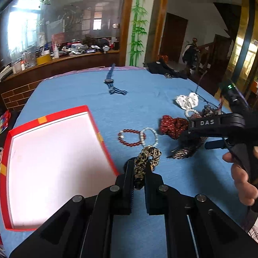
Operator: How far does the camera sit from the red box near x=91, y=119? [centimetres]
Robot: Close to 30.5 cm.
Operator: Looking at this photo, what's the depth of the spot at x=201, y=68? [centimetres]
Robot: Estimated at 260.8 cm.
Operator: From the camera, how far is the spot at x=129, y=55? [centimetres]
Robot: The camera is 90.3 cm from the spot at x=129, y=55.
Operator: Can you tell me whether the spot at x=74, y=60 or the spot at x=194, y=80 is closer to the camera?
Robot: It looks like the spot at x=74, y=60 is nearer.
Operator: Report the point-to-point distance between the red box near x=91, y=119 and the spot at x=129, y=55. [centimetres]
Robot: Best guess: 85.2 cm.
